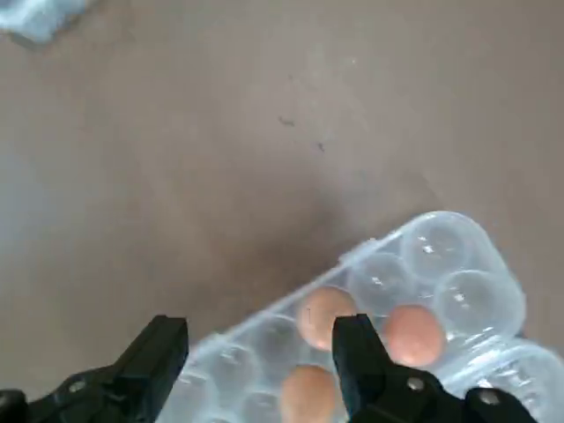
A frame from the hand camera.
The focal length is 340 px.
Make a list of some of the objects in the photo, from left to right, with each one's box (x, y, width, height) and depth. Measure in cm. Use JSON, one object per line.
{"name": "clear plastic egg carton", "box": [160, 212, 404, 211], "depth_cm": 26.1}
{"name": "brown egg", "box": [279, 366, 59, 57], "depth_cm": 26.1}
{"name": "brown egg", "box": [297, 287, 60, 64], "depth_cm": 24.7}
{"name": "brown egg", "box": [383, 305, 62, 62], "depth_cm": 24.6}

